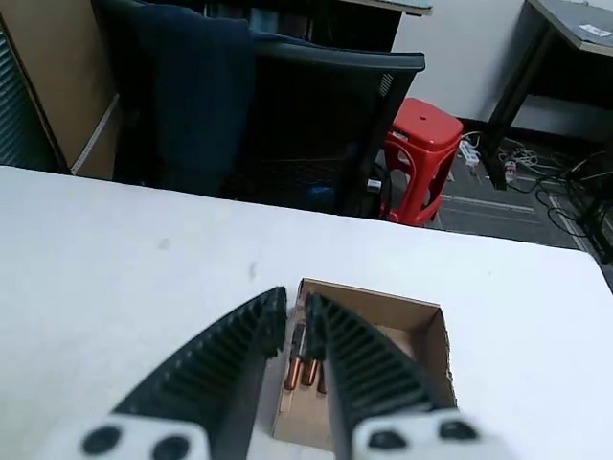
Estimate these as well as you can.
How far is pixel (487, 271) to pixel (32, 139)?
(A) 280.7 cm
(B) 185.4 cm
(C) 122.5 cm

(C)

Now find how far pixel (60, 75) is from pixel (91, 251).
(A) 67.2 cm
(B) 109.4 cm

(B)

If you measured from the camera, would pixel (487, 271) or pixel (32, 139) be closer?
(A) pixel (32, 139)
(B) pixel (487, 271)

(B)

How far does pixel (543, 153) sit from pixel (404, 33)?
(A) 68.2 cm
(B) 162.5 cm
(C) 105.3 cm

(C)

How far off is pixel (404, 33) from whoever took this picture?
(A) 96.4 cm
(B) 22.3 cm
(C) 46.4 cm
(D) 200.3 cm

(D)

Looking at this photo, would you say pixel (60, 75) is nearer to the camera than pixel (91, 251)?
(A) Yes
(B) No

(B)

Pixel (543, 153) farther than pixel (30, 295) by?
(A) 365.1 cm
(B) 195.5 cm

(B)

